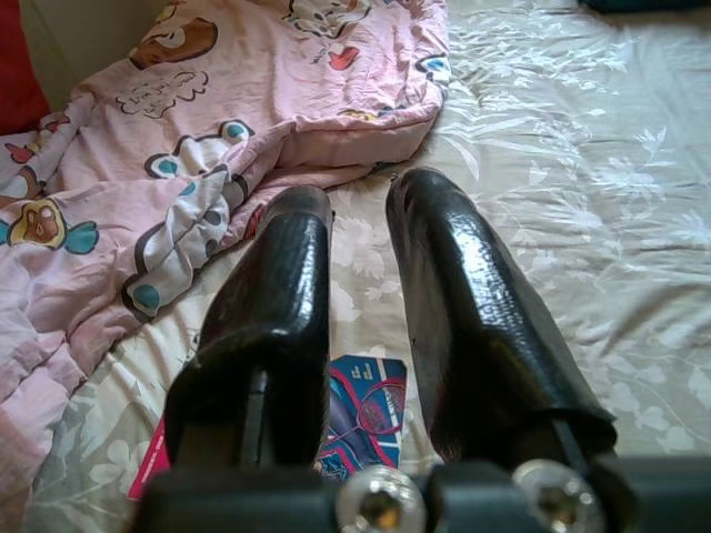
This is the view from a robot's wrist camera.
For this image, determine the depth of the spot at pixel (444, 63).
58.8cm

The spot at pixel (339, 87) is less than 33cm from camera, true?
no

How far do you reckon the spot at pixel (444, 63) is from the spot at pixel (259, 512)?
62.6cm

